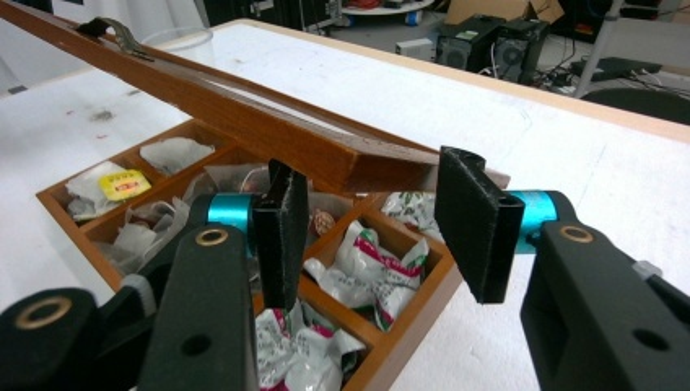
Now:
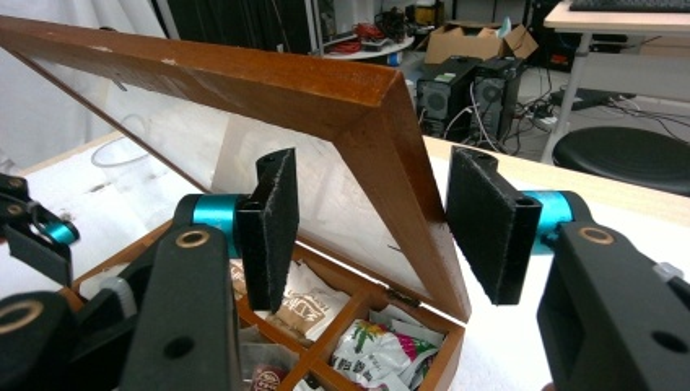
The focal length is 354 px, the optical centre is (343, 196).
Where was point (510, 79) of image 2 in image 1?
[533, 41]
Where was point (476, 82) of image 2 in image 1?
[497, 43]
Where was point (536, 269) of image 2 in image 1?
[560, 173]
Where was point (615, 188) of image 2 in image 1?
[640, 118]
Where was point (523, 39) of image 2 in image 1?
[549, 2]
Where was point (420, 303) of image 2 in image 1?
hidden
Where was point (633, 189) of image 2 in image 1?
[658, 120]
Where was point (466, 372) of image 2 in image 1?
hidden
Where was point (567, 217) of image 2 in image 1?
on the gripper
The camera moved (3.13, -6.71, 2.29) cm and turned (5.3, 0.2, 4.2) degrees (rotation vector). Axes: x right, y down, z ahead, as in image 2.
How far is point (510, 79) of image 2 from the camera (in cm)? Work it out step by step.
Same point in image 1: (533, 41)
Lens distortion: small
Corrected for the turn = (533, 41) rotated by (-5.3, -0.2, -4.2) degrees = (514, 66)
Parallax in y = 66 - 79 = -13 px
Pixels from centre = 66 - 196 = -130 px
Depth = (focal length * move down - pixels from centre * move ahead) / parallax = (354 * (-6.71) - (-130) * 2.29) / (-13) = (-2375.34 - (-297.7)) / (-13) = -2077.64 / (-13) = 159.8 cm
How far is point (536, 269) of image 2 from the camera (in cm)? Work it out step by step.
Same point in image 1: (560, 173)
Lens distortion: small
Corrected for the turn = (560, 173) rotated by (-5.3, -0.2, -4.2) degrees = (556, 190)
Parallax in y = 190 - 269 = -79 px
Pixels from centre = 190 - 196 = -6 px
Depth = (focal length * move down - pixels from centre * move ahead) / parallax = (354 * (-6.71) - (-6) * 2.29) / (-79) = (-2375.34 - (-13.74)) / (-79) = -2361.6 / (-79) = 29.9 cm
